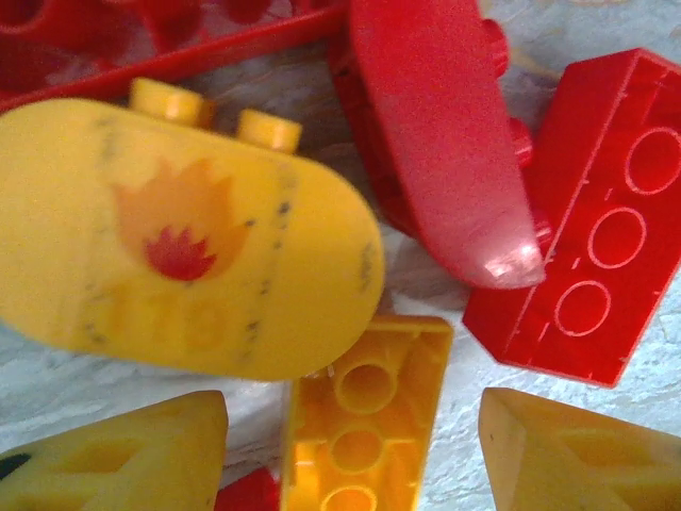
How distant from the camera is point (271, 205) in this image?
6.2cm

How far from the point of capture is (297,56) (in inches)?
3.38

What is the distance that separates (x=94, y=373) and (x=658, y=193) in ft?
0.431

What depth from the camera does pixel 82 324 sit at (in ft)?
0.208

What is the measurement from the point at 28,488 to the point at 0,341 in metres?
0.052

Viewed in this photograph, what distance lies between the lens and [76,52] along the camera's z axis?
7.6 cm

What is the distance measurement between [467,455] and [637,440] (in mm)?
67

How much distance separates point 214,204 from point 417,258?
0.056 m

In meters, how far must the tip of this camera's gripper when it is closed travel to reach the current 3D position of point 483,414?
0.029

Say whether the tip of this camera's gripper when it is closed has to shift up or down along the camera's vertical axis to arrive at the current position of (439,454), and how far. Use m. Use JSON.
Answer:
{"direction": "down", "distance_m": 0.023}

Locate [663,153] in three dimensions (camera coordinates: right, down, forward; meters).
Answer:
(0.062, -0.020, 0.081)

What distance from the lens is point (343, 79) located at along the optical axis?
8.1cm

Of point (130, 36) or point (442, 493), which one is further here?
point (442, 493)

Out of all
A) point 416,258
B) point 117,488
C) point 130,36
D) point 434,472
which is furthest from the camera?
point 434,472

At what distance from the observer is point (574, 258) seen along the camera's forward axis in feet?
0.280

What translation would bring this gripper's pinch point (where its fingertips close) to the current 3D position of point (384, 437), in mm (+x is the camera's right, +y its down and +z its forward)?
(7, 5, 0)

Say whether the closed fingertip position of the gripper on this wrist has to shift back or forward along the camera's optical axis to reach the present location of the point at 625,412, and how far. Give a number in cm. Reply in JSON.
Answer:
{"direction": "forward", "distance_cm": 3.5}

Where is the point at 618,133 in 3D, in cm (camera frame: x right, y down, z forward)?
(5.2, -2.3, 7.8)

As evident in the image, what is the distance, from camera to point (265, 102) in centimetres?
8.8

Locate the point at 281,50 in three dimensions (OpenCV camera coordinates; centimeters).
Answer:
(-1.3, -4.2, 8.4)

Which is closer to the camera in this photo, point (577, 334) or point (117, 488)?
point (117, 488)

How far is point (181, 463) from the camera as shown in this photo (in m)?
0.071

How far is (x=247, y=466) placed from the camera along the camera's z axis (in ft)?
0.372

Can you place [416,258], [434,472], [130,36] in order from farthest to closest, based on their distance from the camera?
[434,472]
[416,258]
[130,36]

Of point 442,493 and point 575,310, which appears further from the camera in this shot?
point 442,493

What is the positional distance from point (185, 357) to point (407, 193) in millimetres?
44

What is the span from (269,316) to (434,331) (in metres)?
0.034
